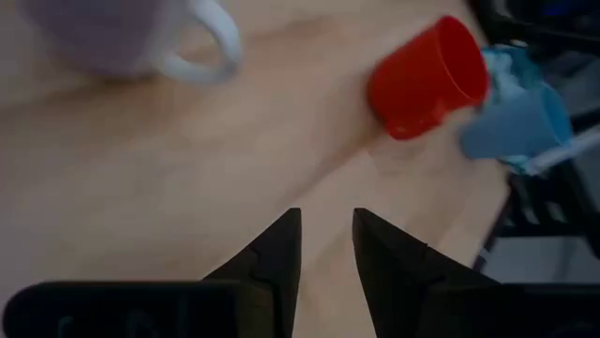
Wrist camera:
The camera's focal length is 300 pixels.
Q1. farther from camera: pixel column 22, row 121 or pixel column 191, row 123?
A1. pixel column 191, row 123

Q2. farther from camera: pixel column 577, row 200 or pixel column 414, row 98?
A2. pixel column 577, row 200

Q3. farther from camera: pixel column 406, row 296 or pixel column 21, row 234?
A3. pixel column 21, row 234

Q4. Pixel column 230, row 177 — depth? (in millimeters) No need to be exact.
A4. 226 mm

